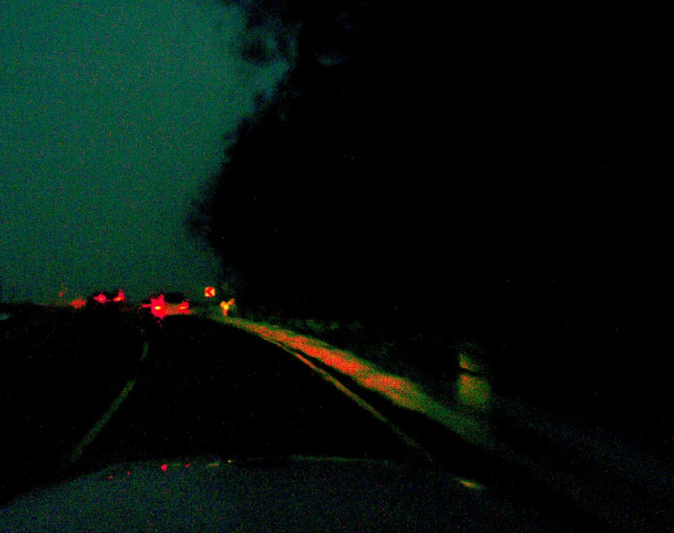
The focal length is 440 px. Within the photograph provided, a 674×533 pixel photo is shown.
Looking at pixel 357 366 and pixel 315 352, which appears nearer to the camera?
pixel 357 366

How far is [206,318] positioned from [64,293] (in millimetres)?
30496

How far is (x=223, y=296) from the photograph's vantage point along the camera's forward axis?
21030mm

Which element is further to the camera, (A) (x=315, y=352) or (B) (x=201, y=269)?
(B) (x=201, y=269)

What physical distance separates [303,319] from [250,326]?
436 cm

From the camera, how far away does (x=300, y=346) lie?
10.5 metres

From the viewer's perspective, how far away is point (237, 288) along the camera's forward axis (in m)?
24.8

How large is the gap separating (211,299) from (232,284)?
146 cm

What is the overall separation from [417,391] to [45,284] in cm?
4638

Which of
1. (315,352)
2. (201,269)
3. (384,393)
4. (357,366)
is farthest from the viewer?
(201,269)

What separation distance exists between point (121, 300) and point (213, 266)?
31.2ft

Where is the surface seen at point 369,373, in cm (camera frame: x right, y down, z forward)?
(49, 167, 715)

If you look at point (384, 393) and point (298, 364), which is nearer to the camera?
point (384, 393)

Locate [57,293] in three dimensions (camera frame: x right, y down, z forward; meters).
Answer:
(-29.00, 2.73, 41.71)

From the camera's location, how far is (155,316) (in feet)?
62.8

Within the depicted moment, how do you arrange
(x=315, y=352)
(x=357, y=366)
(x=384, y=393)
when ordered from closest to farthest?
(x=384, y=393) < (x=357, y=366) < (x=315, y=352)

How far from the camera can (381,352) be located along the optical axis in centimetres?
1191

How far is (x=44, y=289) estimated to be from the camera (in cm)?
4101

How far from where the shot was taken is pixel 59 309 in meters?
41.4

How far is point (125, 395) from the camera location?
238 inches

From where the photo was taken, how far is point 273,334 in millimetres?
12864

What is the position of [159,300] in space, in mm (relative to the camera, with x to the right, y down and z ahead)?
(-8217, 1566, 19456)

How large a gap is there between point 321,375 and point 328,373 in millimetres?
197
